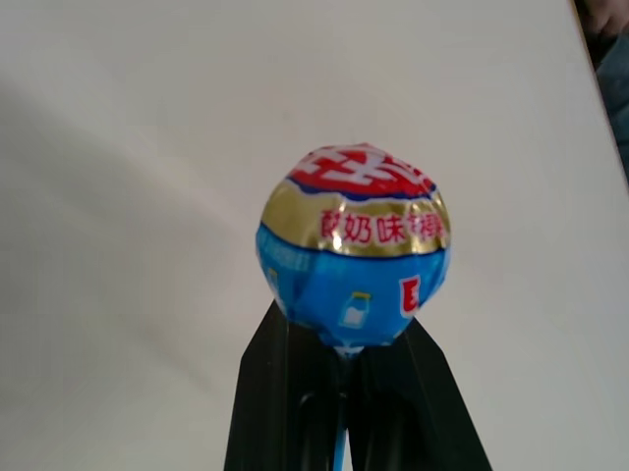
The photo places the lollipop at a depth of 6 cm.
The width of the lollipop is 3 cm.
